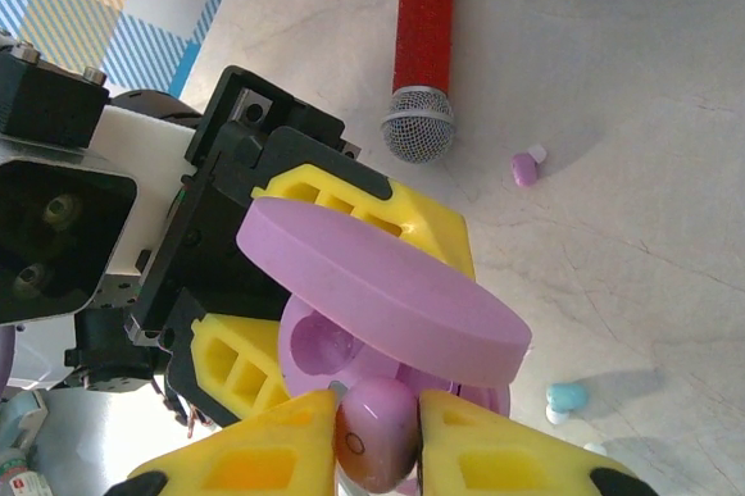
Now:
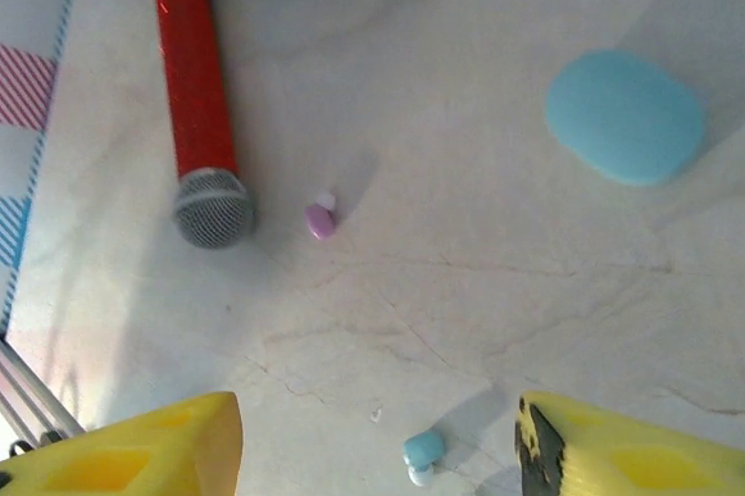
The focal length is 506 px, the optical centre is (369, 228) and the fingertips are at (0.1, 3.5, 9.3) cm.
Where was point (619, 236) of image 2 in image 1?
out of view
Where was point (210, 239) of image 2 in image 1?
[409, 152]
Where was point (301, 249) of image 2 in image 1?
[491, 187]
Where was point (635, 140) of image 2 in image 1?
out of view
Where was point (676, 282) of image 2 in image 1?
out of view
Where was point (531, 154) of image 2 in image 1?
out of view
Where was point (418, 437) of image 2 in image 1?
[565, 385]
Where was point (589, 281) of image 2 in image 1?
out of view
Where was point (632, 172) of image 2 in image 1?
out of view
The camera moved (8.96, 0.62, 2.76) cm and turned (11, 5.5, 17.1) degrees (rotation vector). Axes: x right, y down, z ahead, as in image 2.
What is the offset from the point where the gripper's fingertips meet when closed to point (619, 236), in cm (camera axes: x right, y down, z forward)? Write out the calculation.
Match in image 1: out of view, so can't triangulate
Estimated depth ≈ 20.7 cm
Right of the camera = (x - centre x) * depth / focal length = (619 - 369) * 20.7 / 506 = 10.2 cm
Down from the camera = (y - centre y) * depth / focal length = (236 - 228) * 20.7 / 506 = 0.3 cm
From the fingertips = (right, down, depth) - fingertips = (10.2, 0.3, 20.7) - (0.1, 3.5, 9.3) = (10.1, -3.2, 11.4) cm
Between the fingers? no
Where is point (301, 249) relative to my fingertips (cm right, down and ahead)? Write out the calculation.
Match in image 1: (491, 187)
Lens distortion: small
With the camera's turn undone = (491, 187) rotated by (-11, -5.5, -17.1) degrees = (438, 257)
Disparity in x = 438 - 301 = 137 px
Pixels from centre = 438 - 369 = 69 px
Depth = (focal length * move right - pixels from centre * move ahead) / disparity = (506 * 8.96 - 69 * 2.76) / 137 = (4533.76 - 190.44) / 137 = 4343.32 / 137 = 31.7 cm
Right of the camera = (x - centre x) * depth / focal length = (301 - 369) * 31.7 / 506 = -4.3 cm
Down from the camera = (y - centre y) * depth / focal length = (249 - 228) * 31.7 / 506 = 1.3 cm
From the fingertips = (right, down, depth) - fingertips = (-4.3, 1.3, 31.7) - (0.1, 3.5, 9.3) = (-4.4, -2.2, 22.4) cm
Between the fingers? no
